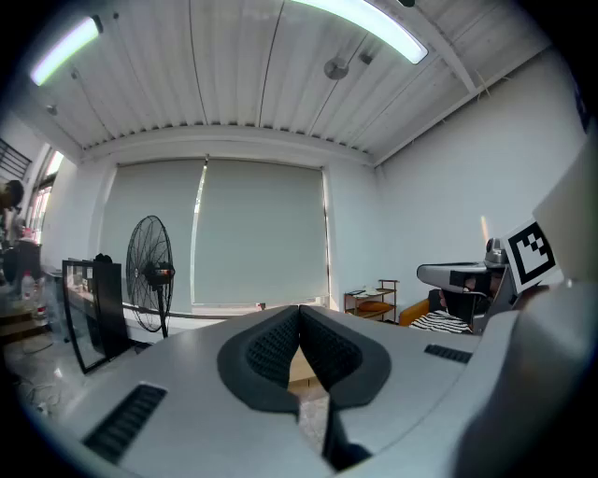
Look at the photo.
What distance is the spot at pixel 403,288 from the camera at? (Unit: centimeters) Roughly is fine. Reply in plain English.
The camera sees the spot at pixel 403,288 at a depth of 201 cm.
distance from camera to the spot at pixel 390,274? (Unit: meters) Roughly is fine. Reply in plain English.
From the lens, the spot at pixel 390,274 is about 2.27 m away.
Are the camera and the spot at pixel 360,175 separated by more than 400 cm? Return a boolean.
False
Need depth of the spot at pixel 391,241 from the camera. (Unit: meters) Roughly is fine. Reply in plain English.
In camera coordinates, the spot at pixel 391,241 has a depth of 2.31 m.
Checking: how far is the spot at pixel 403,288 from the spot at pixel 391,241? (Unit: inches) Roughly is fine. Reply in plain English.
From the spot at pixel 403,288 to the spot at pixel 391,241 it is 34 in.
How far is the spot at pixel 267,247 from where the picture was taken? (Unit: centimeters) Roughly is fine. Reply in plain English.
Seen from the camera, the spot at pixel 267,247 lies at a depth of 193 cm.
